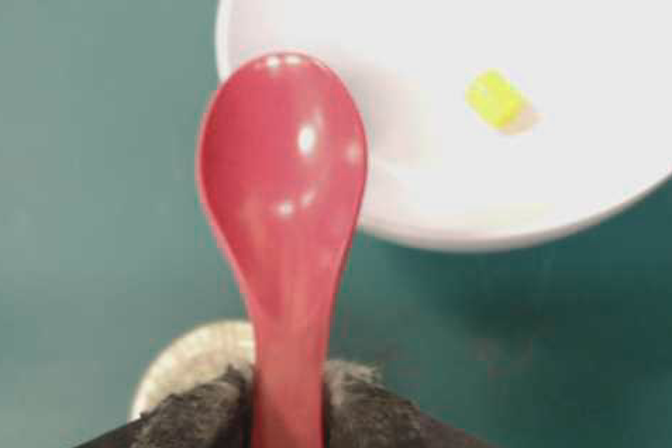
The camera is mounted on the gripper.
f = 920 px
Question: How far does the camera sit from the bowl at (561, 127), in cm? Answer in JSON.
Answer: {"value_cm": 30.4}

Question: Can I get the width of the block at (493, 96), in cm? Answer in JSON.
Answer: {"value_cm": 1.9}

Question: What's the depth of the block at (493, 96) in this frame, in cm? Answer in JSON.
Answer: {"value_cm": 30.0}

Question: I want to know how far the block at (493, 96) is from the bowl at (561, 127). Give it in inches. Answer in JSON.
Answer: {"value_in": 1.0}

